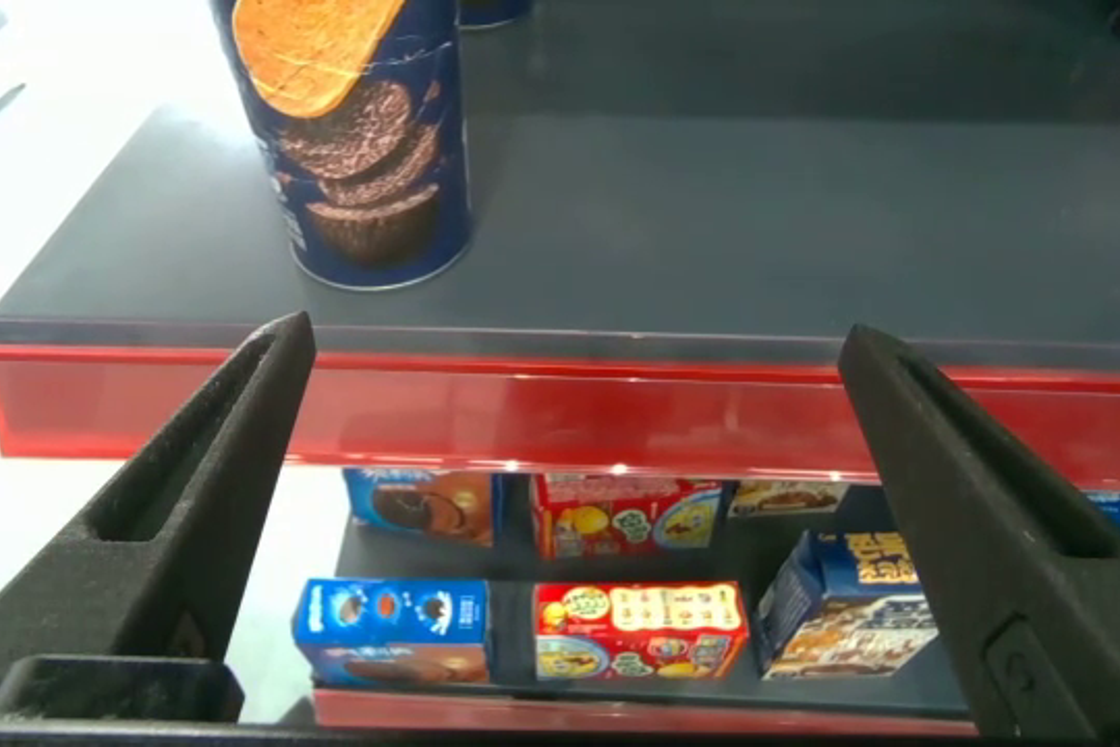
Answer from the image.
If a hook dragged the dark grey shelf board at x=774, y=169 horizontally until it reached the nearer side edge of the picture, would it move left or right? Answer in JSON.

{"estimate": "right"}

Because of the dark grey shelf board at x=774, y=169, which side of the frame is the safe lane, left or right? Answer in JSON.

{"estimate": "left"}

